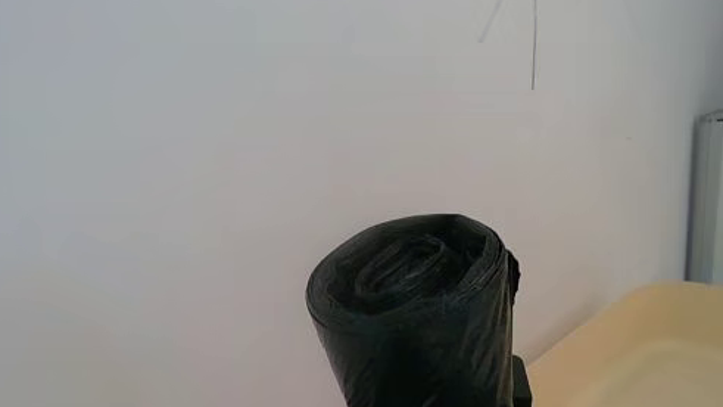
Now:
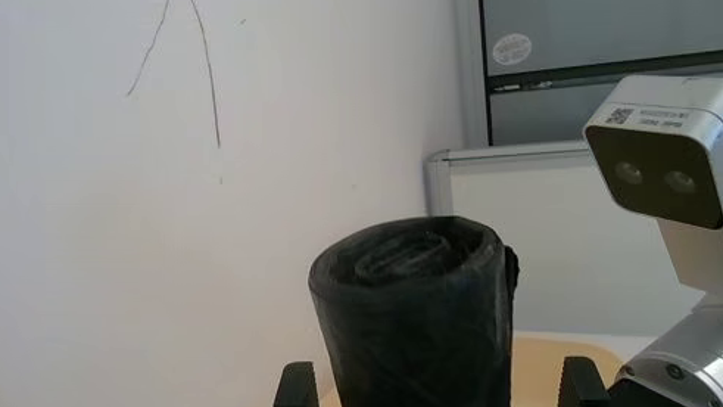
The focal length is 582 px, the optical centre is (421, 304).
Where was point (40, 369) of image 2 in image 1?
hidden
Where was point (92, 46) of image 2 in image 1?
[463, 3]
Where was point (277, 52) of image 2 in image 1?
[586, 8]
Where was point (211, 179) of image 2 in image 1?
[522, 116]
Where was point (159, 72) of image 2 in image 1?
[501, 24]
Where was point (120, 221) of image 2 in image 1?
[461, 143]
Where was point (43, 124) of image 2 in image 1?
[428, 62]
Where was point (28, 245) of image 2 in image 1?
[408, 152]
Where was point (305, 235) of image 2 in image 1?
[583, 177]
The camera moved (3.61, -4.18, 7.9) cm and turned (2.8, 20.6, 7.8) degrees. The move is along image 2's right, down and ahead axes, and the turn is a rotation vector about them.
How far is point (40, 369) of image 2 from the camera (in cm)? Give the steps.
Match in image 1: hidden, so can't triangulate
Depth ≈ 28.9 cm
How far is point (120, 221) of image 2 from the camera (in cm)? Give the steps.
Match in image 1: (461, 143)
Lens distortion: small
Corrected for the turn = (461, 143) rotated by (-2.8, -20.6, -7.8) degrees = (227, 177)
Shift in x = 227 - 120 = 107 px
Pixels from centre = 227 - 421 = -194 px
Depth = (focal length × move right - pixels from centre × move ahead) / shift = (582 × 3.61 - (-194) × 7.9) / 107 = (2101.02 - (-1532.6)) / 107 = 3633.62 / 107 = 34.0 cm
